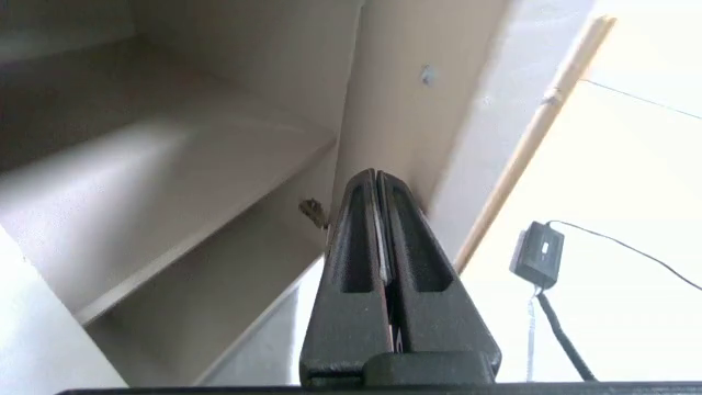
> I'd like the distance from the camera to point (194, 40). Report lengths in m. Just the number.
0.593
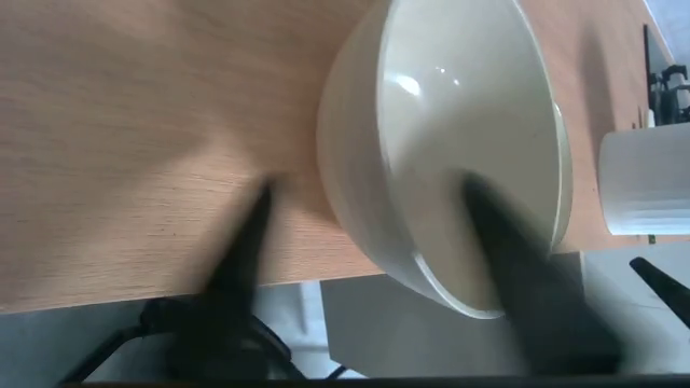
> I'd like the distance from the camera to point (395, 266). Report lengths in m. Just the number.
0.122
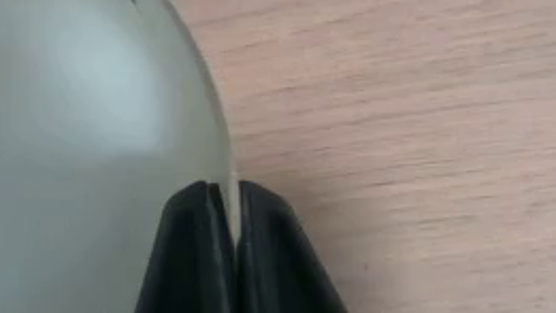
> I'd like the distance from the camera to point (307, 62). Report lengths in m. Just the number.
0.171
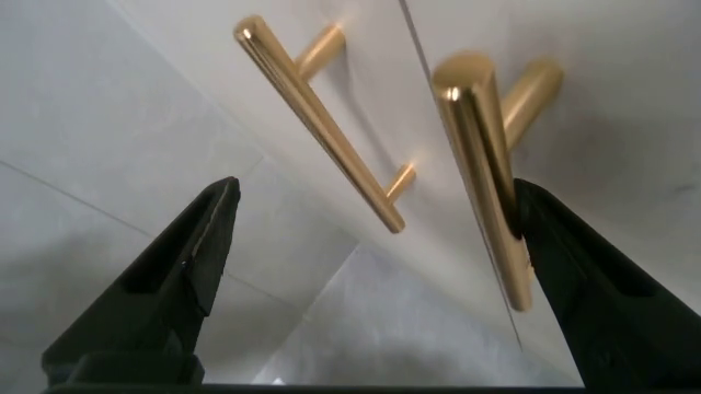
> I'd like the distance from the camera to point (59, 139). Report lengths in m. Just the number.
0.417
